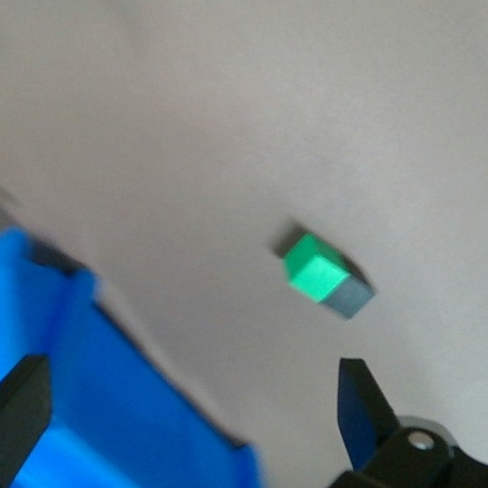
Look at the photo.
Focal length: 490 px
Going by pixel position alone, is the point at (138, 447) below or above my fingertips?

below

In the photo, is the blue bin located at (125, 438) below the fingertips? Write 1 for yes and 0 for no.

1

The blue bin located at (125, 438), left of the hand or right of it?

left

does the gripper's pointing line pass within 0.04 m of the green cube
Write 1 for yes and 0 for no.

0

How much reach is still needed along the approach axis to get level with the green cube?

0.20 m

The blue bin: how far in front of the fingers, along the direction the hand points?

0.15 m

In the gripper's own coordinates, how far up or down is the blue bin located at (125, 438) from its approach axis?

0.11 m down

